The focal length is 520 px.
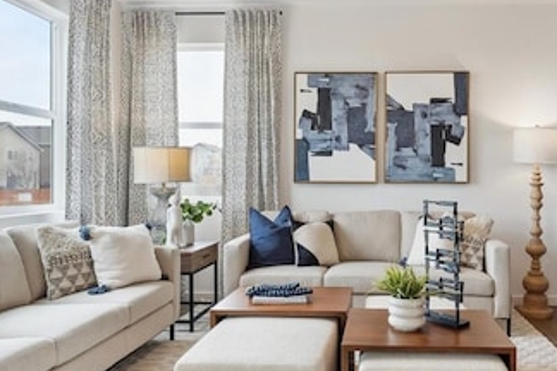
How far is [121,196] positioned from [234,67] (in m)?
1.51

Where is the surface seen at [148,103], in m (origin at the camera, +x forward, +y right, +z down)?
(4.99, -1.11, -0.73)

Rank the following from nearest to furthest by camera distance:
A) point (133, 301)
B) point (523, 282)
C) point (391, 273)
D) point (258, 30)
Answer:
1. point (391, 273)
2. point (133, 301)
3. point (523, 282)
4. point (258, 30)

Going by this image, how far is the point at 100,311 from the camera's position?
297 centimetres

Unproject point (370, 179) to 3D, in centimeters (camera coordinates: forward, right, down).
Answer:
(461, 83, -5)

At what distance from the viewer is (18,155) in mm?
4164

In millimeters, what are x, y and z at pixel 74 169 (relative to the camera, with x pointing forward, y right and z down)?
(4259, -1459, -124)

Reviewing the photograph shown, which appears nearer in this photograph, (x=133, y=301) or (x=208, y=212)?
(x=133, y=301)

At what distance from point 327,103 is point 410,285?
2734 mm

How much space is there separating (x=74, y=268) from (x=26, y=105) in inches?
56.7

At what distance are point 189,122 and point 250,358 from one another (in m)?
3.32

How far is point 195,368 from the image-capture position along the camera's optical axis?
2.10 meters

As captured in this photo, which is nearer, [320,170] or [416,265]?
[416,265]

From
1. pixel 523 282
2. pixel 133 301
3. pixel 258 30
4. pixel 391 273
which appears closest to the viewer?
pixel 391 273

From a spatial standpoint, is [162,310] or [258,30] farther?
[258,30]

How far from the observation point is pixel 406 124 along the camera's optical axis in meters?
4.51

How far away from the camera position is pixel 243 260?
160 inches

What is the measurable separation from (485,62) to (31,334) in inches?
151

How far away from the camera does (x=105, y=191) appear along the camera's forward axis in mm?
4582

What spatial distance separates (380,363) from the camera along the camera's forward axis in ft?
6.49

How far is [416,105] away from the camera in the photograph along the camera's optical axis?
4488mm

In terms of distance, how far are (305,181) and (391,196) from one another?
787mm

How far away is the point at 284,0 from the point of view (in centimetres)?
472
